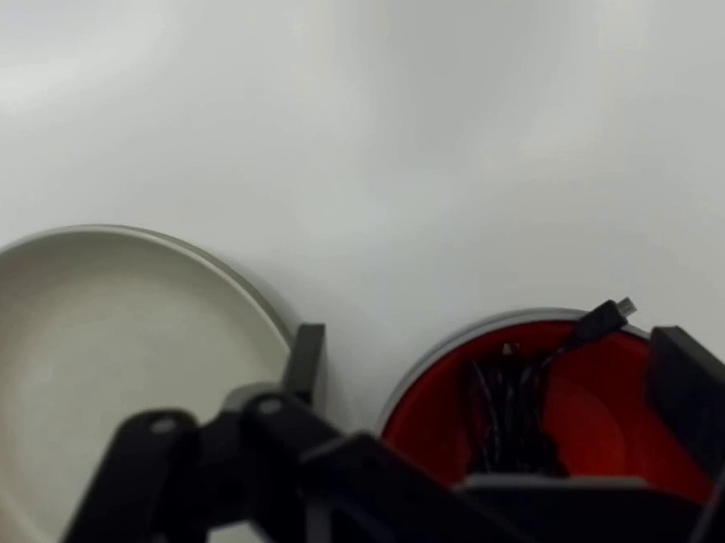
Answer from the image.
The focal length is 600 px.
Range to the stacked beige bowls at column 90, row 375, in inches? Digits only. 13.6
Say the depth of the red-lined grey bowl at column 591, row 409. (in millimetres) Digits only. 310
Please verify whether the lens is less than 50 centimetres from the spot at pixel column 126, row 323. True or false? true
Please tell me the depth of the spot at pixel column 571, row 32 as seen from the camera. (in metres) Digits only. 0.317
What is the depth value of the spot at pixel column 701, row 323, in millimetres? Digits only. 322
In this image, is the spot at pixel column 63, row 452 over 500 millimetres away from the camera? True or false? false
